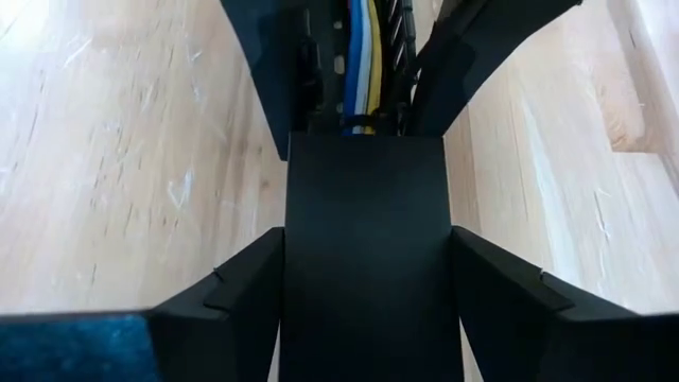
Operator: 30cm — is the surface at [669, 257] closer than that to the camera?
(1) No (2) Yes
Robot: 2
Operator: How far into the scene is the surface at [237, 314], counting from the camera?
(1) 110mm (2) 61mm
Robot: 2
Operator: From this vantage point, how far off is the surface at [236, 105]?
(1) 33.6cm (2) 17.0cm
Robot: 2
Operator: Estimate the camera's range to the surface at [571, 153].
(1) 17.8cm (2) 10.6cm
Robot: 1
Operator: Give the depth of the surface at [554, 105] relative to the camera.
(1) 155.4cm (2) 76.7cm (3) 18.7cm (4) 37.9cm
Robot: 3
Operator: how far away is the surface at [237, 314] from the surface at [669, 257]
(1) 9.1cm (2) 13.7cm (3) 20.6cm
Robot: 3
